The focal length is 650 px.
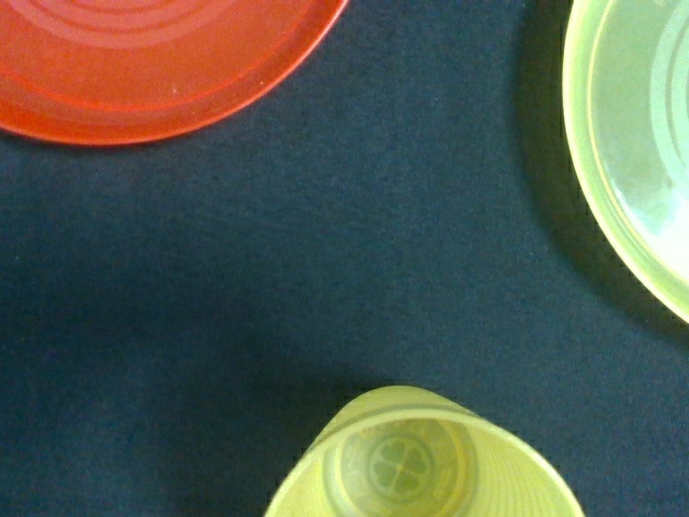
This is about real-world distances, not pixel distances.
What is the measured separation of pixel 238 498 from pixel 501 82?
17.2 cm

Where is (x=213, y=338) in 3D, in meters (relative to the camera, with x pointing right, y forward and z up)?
(-0.047, 0.231, -0.028)

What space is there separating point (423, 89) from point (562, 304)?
0.292 ft

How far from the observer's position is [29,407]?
0.232 m

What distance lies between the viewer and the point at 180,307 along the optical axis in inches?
9.11

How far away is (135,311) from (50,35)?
0.101m

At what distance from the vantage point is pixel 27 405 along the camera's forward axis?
0.232m

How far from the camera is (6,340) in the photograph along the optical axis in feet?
0.763

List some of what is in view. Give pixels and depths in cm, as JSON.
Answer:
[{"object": "yellow cup", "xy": [420, 463], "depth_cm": 22.9}]

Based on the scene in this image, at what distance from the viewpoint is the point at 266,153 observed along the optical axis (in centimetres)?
23.1

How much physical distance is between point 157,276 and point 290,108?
0.075m

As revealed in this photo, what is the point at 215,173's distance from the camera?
0.231 metres

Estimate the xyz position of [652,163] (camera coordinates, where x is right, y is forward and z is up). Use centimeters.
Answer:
(10.4, 22.4, 3.3)

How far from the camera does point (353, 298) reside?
0.230m

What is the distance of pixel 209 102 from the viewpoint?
226 millimetres
